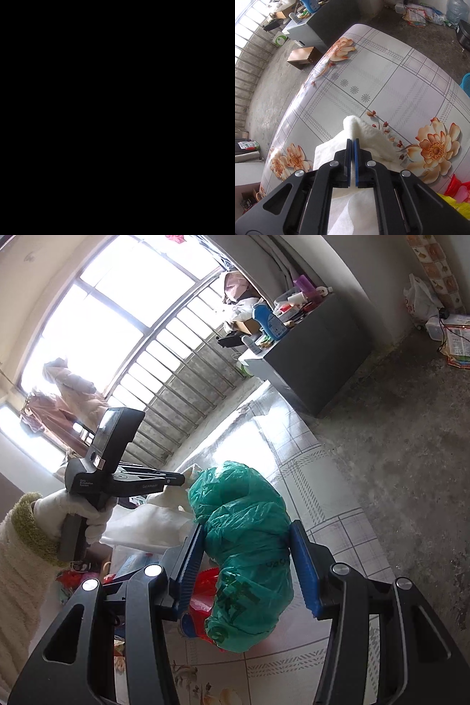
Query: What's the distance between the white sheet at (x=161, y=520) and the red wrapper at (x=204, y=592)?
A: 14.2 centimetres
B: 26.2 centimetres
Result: A
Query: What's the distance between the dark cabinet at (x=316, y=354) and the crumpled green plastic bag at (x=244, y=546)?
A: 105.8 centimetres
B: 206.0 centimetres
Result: A
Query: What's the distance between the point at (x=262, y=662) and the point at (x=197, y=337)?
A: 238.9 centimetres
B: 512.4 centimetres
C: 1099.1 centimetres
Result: A
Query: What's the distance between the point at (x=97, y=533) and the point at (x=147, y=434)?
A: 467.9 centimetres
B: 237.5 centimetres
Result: B
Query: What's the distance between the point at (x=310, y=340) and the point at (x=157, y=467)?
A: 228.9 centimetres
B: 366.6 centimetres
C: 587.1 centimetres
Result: A
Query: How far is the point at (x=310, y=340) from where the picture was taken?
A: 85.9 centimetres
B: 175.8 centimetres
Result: A
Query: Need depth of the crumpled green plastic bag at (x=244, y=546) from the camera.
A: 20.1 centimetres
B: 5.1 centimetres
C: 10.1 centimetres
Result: C
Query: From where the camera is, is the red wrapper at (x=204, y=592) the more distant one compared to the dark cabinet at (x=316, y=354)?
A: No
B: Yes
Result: A
